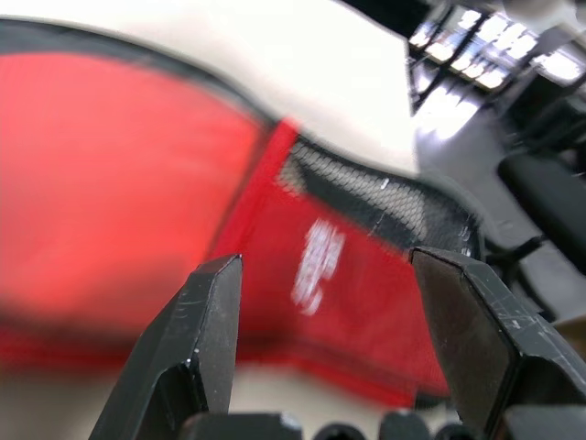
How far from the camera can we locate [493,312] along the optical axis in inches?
2.70

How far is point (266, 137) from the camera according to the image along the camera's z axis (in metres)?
0.198

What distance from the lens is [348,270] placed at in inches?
6.33

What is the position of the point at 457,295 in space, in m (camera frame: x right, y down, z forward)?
(0.037, 0.017, 0.082)

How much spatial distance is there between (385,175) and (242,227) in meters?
0.114

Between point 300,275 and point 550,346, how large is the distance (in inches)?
3.83

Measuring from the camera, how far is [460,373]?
7.9cm

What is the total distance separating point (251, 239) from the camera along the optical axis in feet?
0.491

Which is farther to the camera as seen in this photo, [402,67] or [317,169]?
[402,67]

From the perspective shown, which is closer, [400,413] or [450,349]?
[400,413]

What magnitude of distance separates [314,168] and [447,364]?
0.138 meters

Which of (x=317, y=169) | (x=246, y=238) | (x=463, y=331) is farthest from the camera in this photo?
(x=317, y=169)

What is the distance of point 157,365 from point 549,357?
0.217 ft

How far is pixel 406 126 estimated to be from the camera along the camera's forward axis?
0.319m

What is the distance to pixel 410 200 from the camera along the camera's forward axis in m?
0.219

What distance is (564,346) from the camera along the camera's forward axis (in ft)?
0.204

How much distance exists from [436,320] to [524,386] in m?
0.031

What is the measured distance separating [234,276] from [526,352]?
65 millimetres

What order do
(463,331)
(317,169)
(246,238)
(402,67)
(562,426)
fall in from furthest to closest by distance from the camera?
(402,67) > (317,169) > (246,238) > (463,331) > (562,426)

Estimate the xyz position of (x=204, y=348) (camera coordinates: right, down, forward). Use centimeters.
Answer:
(-1.6, 2.3, 6.6)

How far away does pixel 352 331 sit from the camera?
0.144 metres

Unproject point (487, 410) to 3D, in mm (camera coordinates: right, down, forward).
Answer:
(37, 36, 68)

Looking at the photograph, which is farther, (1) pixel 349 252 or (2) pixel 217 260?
(1) pixel 349 252
